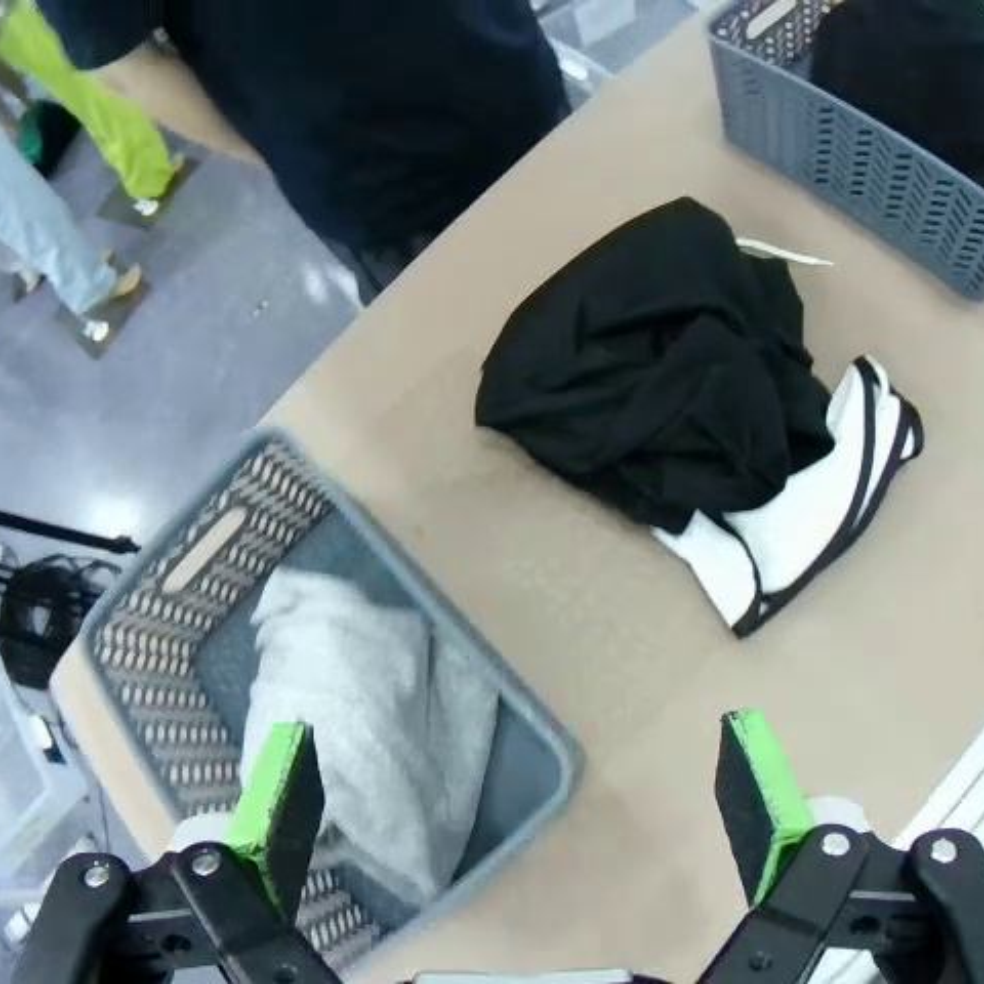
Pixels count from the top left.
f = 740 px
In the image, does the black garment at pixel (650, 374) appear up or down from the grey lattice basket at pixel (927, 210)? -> down
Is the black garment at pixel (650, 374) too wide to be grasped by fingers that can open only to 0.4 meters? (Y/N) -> N
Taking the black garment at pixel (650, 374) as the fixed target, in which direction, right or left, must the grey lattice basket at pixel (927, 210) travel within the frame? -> left
